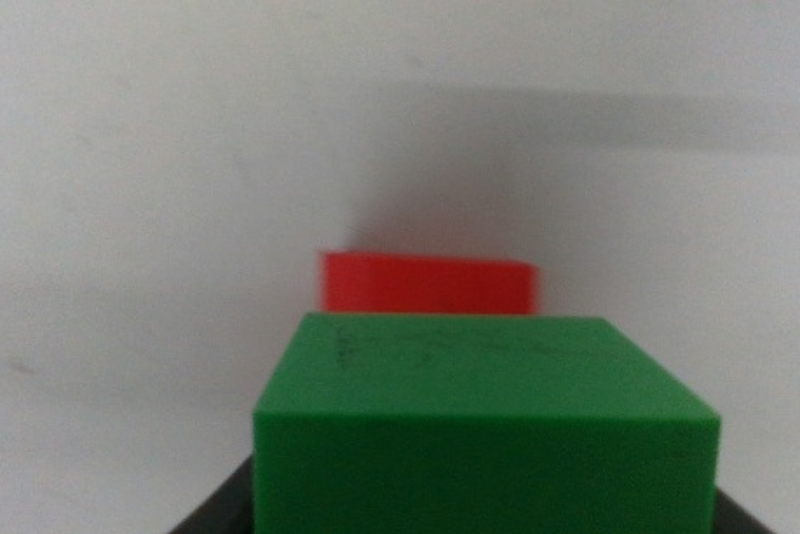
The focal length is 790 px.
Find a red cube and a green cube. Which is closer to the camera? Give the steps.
Red cube: pixel (427, 285), depth ≈ 20.7 cm
Green cube: pixel (487, 480), depth ≈ 8.9 cm
Comparison: 8.9 < 20.7
Answer: green cube
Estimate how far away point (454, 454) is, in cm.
8.8
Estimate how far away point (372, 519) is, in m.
0.089
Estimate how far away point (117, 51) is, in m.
0.221
